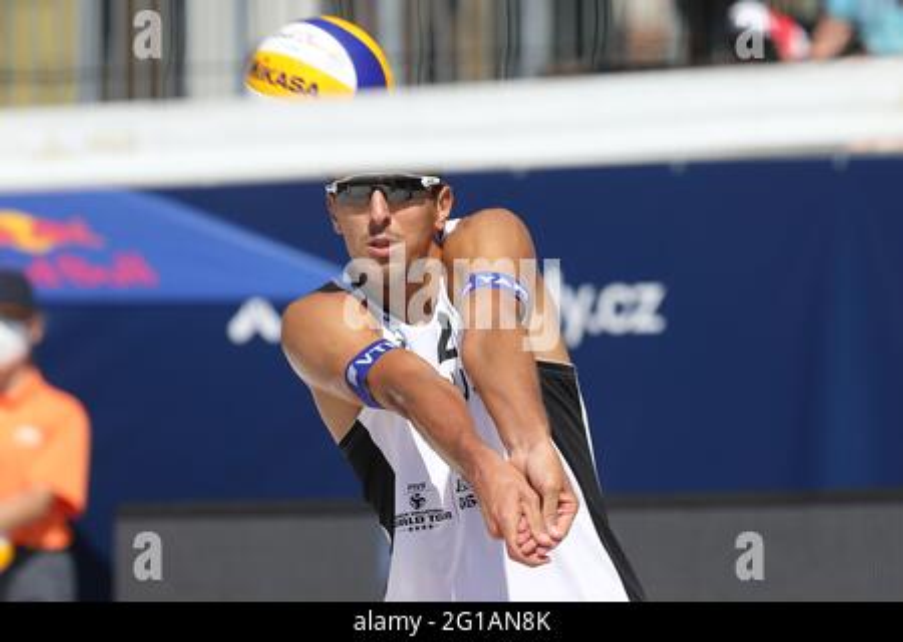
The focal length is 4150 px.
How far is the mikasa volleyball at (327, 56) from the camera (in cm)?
1043.0
